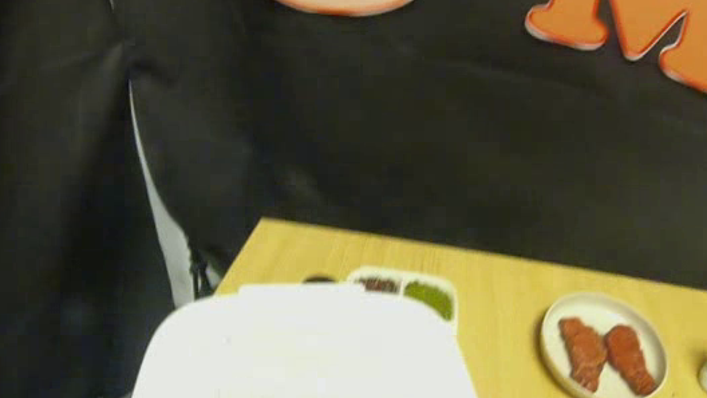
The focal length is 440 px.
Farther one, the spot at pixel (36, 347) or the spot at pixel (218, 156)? spot at pixel (218, 156)
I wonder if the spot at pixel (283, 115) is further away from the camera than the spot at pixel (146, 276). No
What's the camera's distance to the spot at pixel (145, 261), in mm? 940
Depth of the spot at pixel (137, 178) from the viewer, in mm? 881
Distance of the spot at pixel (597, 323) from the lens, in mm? 528
